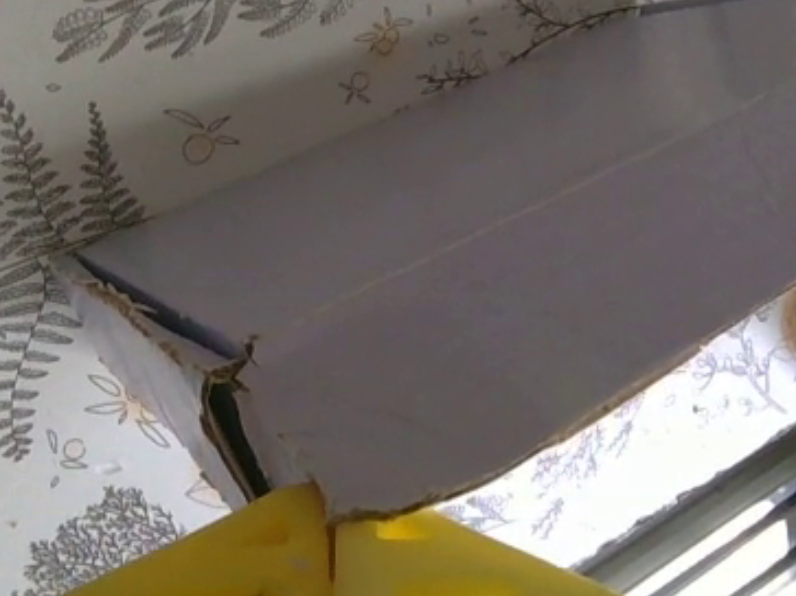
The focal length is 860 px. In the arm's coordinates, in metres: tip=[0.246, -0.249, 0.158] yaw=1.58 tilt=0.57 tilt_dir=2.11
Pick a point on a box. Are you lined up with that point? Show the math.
Box: at (402, 310)
Where the gripper would land: (104, 315)
Gap right in the picture ≈ 0.019 m
Gap up in the picture ≈ 0.019 m
Picture right, in the arm's axes = (cos(yaw), sin(yaw)) = (cos(1.58), sin(1.58)) = (-0.009, 1.000)
Picture up, in the arm's axes = (-sin(yaw), cos(yaw)) = (-1.000, -0.009)
Move = gap right × picture right + gap up × picture up = 0.019 × (-0.009, 1.000) + 0.019 × (-1.000, -0.009) = (-0.019, 0.019) m
New position = tip + move = (0.246, -0.249) + (-0.019, 0.019) = (0.227, -0.230) m
Distance to move = √((-0.019)² + 0.019²) = 0.027 m
Lined up (within 0.02 m)? 0.027 ≥ 0.02, so no
